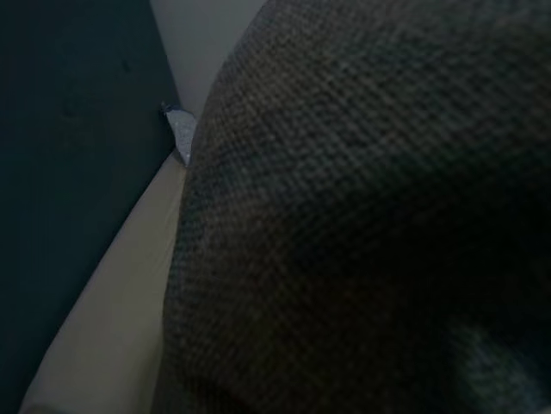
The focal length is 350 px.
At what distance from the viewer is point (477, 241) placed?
2.23 inches

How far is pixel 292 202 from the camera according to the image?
0.212 ft

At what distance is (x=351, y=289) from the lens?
0.063 metres

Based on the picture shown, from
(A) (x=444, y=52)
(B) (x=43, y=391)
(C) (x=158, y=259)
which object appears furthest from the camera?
(C) (x=158, y=259)

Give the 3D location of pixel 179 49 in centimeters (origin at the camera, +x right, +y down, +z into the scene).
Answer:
(-24.7, -38.7, 87.7)

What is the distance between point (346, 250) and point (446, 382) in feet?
0.101

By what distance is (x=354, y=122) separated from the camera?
6.2 cm

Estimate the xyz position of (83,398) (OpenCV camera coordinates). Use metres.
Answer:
(-0.231, 0.230, 0.413)

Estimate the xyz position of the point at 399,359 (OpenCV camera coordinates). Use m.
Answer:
(0.022, 0.028, 0.063)

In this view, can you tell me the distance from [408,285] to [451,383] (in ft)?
0.067

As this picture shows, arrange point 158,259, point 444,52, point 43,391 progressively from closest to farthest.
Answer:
point 444,52, point 43,391, point 158,259

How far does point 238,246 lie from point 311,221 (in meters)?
0.017

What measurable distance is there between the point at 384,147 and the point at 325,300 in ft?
0.095

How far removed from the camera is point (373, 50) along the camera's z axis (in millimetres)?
62

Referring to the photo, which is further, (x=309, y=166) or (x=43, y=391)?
(x=43, y=391)

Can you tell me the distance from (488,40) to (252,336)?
0.217 feet

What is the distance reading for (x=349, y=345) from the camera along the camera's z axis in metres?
0.064

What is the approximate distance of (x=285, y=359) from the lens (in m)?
0.067

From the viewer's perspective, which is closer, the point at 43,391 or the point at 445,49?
the point at 445,49

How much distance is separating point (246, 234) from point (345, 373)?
0.032 metres

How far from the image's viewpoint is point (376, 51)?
0.203ft

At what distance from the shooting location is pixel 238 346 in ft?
0.233
